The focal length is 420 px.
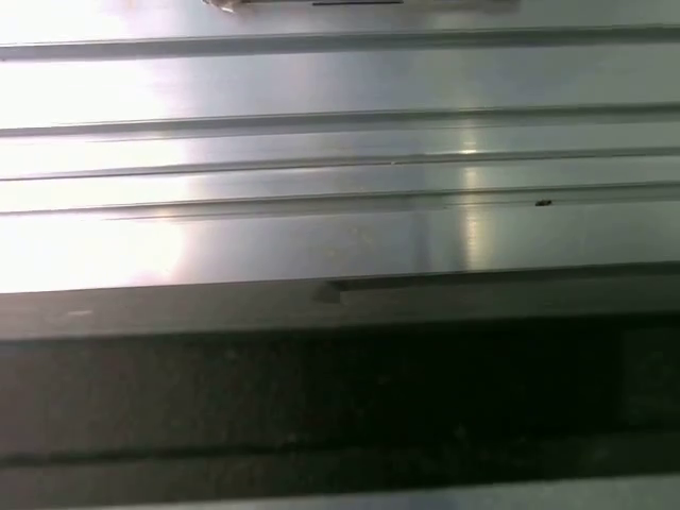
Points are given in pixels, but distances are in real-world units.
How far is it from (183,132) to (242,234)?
0.057m

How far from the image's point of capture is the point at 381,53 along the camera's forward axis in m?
0.206

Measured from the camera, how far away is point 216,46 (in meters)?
0.203

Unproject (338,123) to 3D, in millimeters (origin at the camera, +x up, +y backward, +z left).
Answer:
(66, -207, 0)

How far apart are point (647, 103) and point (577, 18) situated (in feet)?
0.182

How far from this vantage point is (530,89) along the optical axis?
0.682 feet

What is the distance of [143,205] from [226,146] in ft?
0.167

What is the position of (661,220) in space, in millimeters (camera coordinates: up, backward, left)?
(20, -216, -167)

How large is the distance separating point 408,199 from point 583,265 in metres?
0.096

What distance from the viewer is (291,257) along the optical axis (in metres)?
0.211

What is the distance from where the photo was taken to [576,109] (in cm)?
20.9

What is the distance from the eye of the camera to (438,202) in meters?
0.212

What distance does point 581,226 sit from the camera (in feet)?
0.702

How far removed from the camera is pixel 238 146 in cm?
20.7

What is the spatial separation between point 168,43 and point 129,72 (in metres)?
0.024

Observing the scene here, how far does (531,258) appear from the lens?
213 mm

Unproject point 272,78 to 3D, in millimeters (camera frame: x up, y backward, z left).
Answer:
(88, -204, 32)

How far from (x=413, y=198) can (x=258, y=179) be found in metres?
0.078
